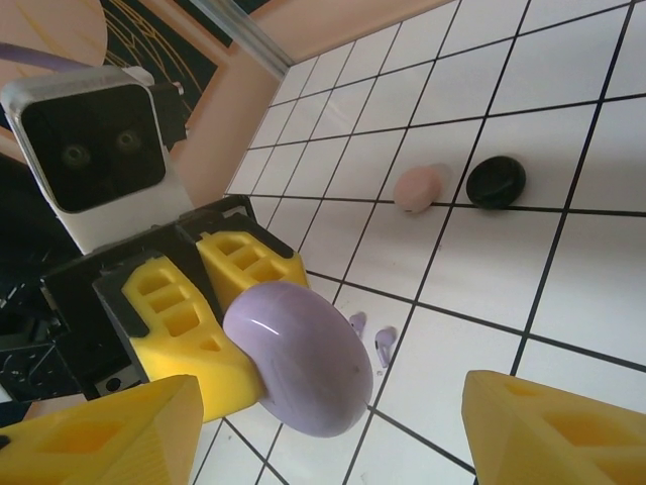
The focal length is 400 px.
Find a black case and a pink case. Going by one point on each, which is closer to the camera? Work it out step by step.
Black case: at (495, 182), depth: about 33.3 cm
Pink case: at (418, 188), depth: about 39.2 cm
Depths: 33.3 < 39.2
Closer: black case
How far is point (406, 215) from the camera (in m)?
0.41
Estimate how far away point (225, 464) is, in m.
0.44
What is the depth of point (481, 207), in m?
0.34
